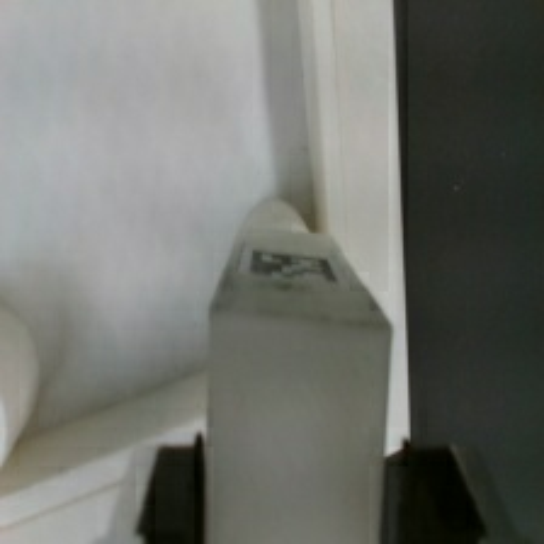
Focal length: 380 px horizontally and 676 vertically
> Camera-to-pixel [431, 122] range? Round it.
about 0.17 meters
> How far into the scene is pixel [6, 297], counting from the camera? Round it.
about 0.15 meters
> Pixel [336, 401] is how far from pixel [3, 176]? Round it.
about 0.14 meters
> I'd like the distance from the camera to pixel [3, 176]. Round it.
about 0.14 meters
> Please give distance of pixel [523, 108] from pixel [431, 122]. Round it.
about 0.04 meters
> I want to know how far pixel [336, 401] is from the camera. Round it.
about 0.07 meters
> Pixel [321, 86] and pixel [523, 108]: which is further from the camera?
pixel [523, 108]
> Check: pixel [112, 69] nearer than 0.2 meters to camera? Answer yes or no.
yes
